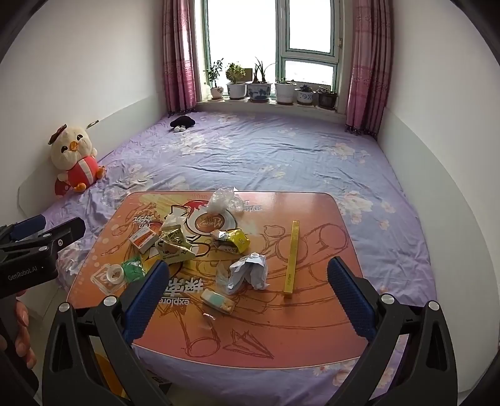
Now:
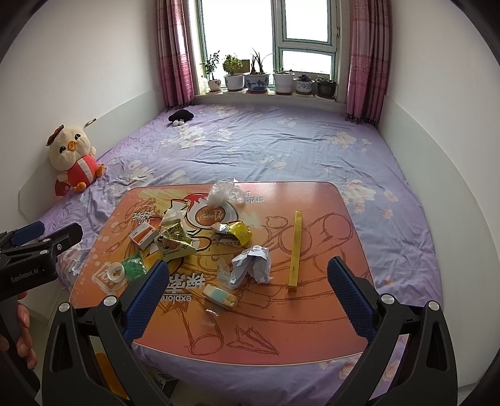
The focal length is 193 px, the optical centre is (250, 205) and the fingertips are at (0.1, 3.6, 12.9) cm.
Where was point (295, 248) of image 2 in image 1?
[291, 256]
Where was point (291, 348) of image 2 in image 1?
[286, 352]
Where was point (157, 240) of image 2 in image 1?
[157, 245]
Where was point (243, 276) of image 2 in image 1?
[240, 282]
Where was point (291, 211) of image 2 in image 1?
[288, 221]
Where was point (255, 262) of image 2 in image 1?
[252, 269]
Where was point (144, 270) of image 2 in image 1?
[144, 273]
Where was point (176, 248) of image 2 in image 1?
[176, 253]
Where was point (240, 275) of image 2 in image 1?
[237, 281]
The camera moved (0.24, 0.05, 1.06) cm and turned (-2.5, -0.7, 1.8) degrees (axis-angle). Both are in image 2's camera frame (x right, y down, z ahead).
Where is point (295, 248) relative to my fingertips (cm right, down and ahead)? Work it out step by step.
In image 1: (291, 256)
Lens distortion: small
Corrected for the turn = (291, 256) rotated by (2.5, 0.7, -1.8) degrees = (294, 246)
Shift in y = 246 - 248 = -2 px, too small to triangulate
Depth by eye ~ 29.7 cm
Right of the camera ~ 7.3 cm
Down from the camera ~ 6.8 cm
From the fingertips = (right, down, depth) - fingertips = (7.3, 6.8, 29.7) - (0.1, 3.6, 12.9) = (7.2, 3.2, 16.8) cm
If I closed now, would that point be between the fingertips? no
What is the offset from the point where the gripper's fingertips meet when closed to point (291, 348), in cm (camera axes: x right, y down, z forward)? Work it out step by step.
In image 1: (286, 352)
Lens distortion: too large to triangulate
Depth by eye ~ 19.6 cm
Right of the camera ~ 5.4 cm
Down from the camera ~ 18.6 cm
From the fingertips = (right, down, depth) - fingertips = (5.4, 18.6, 19.6) - (0.1, 3.6, 12.9) = (5.3, 15.0, 6.7) cm
If I closed now, would that point be between the fingertips? no
